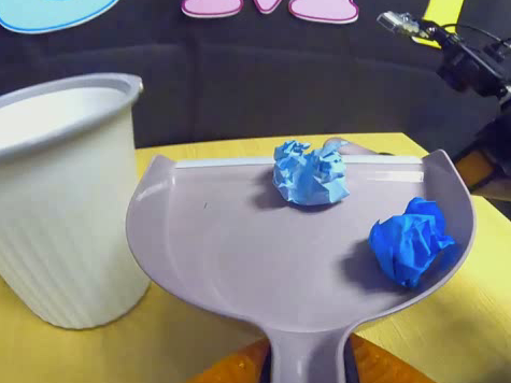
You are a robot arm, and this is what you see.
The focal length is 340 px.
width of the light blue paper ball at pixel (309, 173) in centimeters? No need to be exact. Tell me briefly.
Probably around 4 centimeters.

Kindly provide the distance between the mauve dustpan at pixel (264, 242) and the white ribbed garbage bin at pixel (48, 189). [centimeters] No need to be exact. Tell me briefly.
My estimate is 13 centimeters.

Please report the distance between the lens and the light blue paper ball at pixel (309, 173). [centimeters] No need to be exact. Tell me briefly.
19 centimeters.

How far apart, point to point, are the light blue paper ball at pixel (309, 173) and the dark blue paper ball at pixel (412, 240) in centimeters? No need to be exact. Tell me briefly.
Somewhere around 7 centimeters.

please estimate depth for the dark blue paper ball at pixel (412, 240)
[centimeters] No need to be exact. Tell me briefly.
Approximately 15 centimeters.

